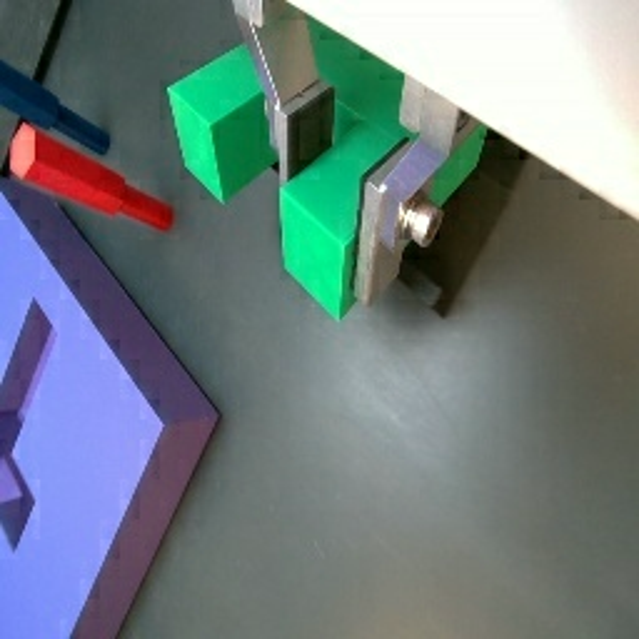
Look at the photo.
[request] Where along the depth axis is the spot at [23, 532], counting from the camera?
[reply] approx. 10.0 inches
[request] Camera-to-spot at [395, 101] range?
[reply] approx. 7.0 inches
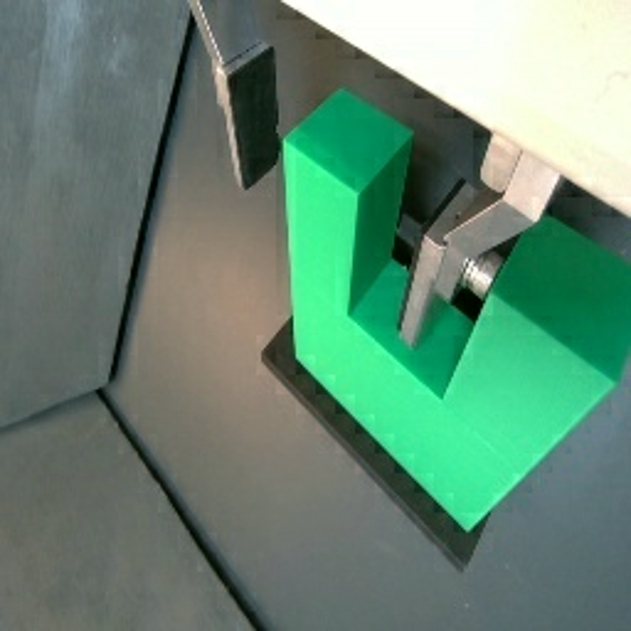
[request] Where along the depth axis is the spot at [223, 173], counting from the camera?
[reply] approx. 10.1 inches
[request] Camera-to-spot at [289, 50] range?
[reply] approx. 8.8 inches
